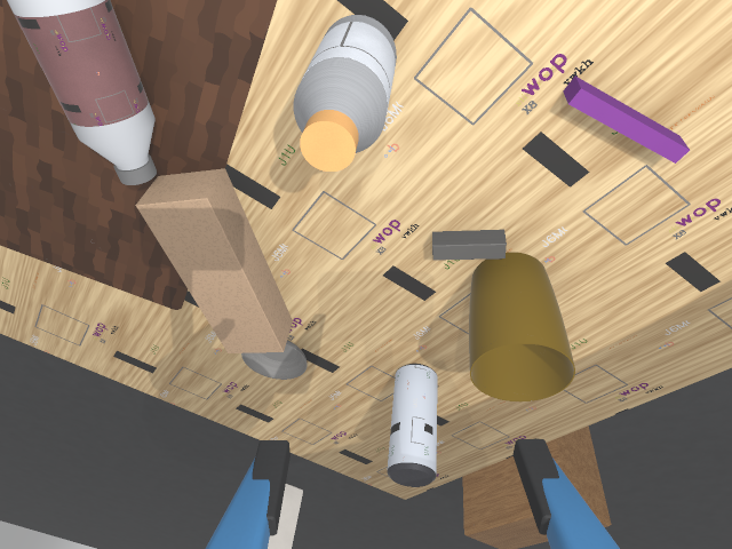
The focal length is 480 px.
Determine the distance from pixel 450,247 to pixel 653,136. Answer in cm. 17.5
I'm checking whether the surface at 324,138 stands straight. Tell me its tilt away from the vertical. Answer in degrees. 90
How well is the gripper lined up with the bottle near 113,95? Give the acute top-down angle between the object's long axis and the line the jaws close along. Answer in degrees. 87
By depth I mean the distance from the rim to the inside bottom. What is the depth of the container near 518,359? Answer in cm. 11.0
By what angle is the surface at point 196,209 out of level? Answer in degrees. 0
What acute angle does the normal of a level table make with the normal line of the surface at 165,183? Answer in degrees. 90
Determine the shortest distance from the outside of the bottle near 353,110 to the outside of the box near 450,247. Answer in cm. 14.3
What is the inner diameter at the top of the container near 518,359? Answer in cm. 8.2
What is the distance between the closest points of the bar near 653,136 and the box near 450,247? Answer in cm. 12.4
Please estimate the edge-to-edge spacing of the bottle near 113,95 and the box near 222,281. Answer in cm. 1.6
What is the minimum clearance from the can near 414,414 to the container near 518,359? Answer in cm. 12.7
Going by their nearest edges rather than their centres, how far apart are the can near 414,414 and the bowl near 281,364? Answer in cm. 11.1
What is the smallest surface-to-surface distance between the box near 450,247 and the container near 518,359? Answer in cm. 0.9
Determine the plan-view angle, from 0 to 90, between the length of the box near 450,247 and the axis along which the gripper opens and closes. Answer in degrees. 7
